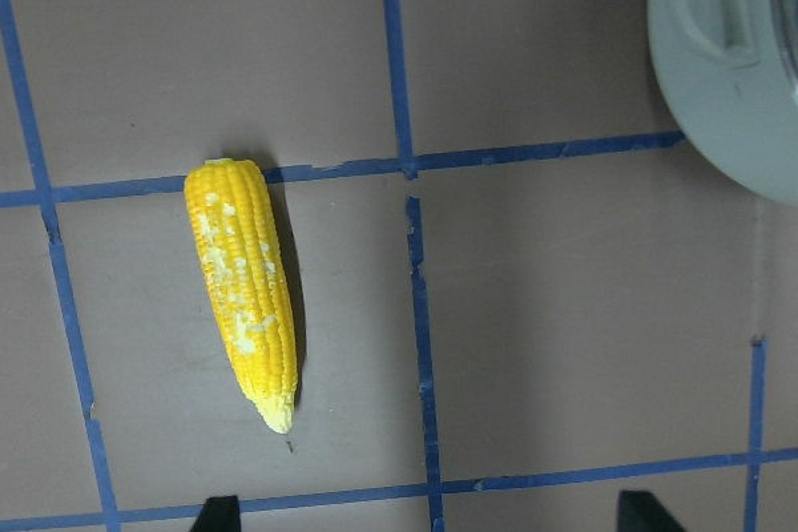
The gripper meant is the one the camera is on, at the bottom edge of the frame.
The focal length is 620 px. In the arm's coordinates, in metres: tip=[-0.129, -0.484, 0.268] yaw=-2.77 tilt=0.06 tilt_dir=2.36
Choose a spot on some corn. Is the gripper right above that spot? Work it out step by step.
Corn: pixel (229, 208)
Spot straight below the gripper: (386, 303)
Gap right in the image ~ -0.093 m
Gap up in the image ~ 0.070 m
Image right, in the arm's axes = (cos(yaw), sin(yaw)) = (cos(-2.77), sin(-2.77)) = (-0.932, -0.363)
Image up, in the arm's axes = (-sin(yaw), cos(yaw)) = (0.363, -0.932)
Move = gap right * image right + gap up * image up = -0.093 * (-0.932, -0.363) + 0.070 * (0.363, -0.932) = (0.112, -0.031) m
Goal = tip + move = (-0.129, -0.484) + (0.112, -0.031) = (-0.017, -0.515) m
Length of the move = sqrt(0.112**2 + (-0.031)**2) = 0.116 m
Lined up (within 0.02 m)? 0.116 >= 0.02, so no
